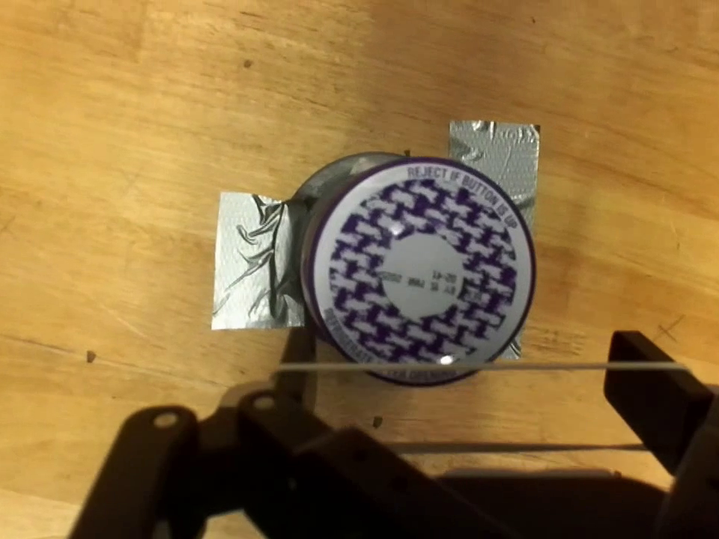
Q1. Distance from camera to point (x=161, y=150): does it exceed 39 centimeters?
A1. no

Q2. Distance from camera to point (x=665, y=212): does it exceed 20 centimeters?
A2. yes

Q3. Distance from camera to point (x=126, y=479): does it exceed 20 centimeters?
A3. no

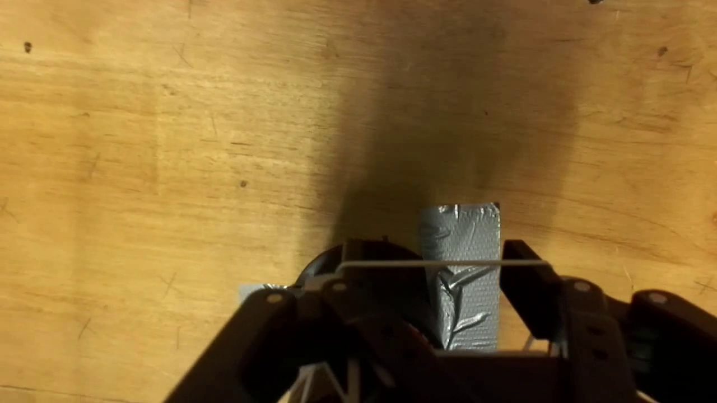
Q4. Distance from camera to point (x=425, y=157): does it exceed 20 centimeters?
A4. yes

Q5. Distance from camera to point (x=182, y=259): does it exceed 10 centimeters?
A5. yes

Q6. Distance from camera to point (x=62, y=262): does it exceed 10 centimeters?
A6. yes

